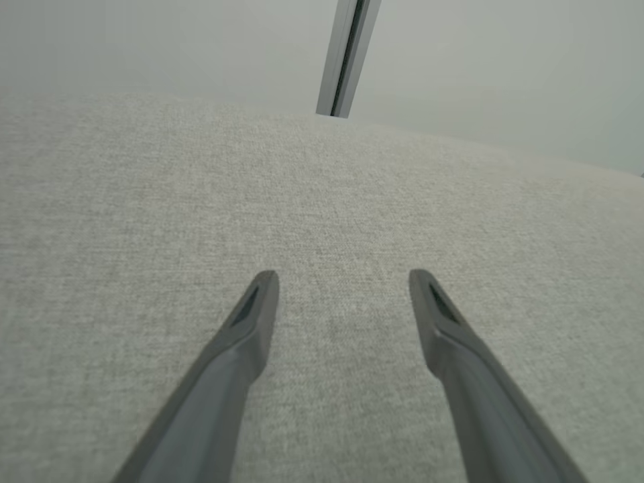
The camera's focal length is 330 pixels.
- Pixel (548, 126) or pixel (2, 116), which one's closer?
- pixel (2, 116)
- At what distance from the camera does pixel (71, 37) appear, in inches?
- 19.8 inches
- What's the distance from my viewpoint to pixel (104, 153), in inches?
- 6.7 inches
- Distance of pixel (548, 126) relative to pixel (2, 116), in inches?
- 37.1 inches
- If you measured straight from pixel (71, 37) to pixel (64, 319) with a ruler, what would you get, in inches?
- 23.3 inches
- Pixel (351, 267) — depth, in inches?
- 5.5 inches
- Which object, pixel (64, 319) or pixel (267, 169), has more distance to the camera?
- pixel (267, 169)
- Tell me how far it is between pixel (351, 267) and pixel (267, 169). Use inches.
- 3.2 inches
